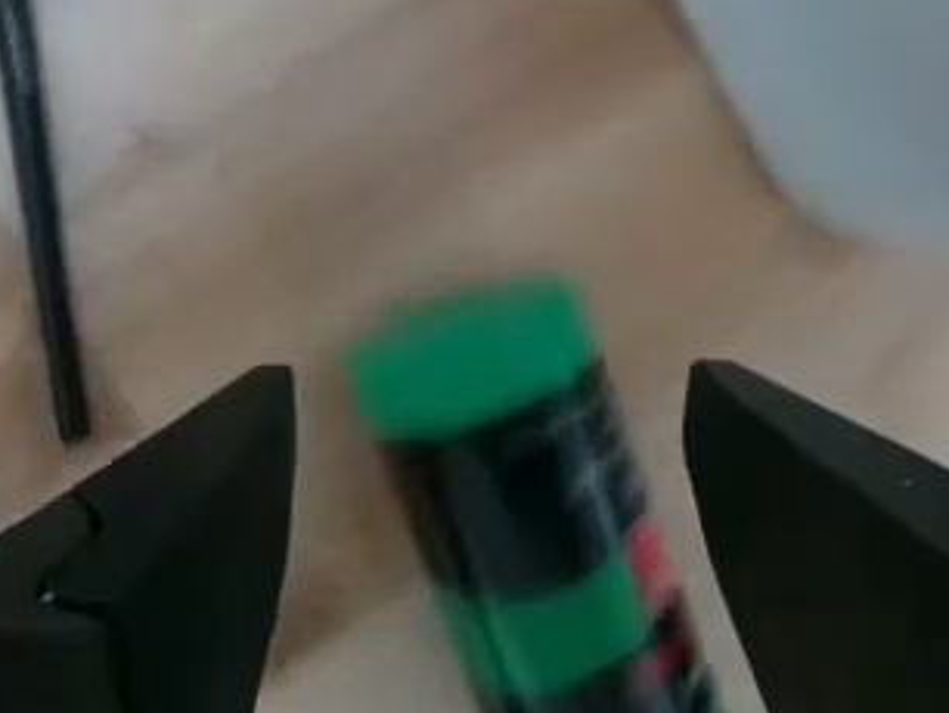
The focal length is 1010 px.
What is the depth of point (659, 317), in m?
0.163
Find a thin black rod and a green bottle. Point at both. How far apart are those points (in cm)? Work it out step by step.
Thin black rod: pixel (13, 69), depth ~ 14.2 cm
Green bottle: pixel (541, 531), depth ~ 12.4 cm
Difference across the image ~ 9.4 cm
Depth difference = 14.2 - 12.4 = 1.8 cm
Straight-line distance = sqrt(difference across the image**2 + depth difference**2) = sqrt(9.4**2 + 1.8**2) = 9.6 cm
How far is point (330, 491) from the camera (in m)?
0.153
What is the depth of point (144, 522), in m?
0.069
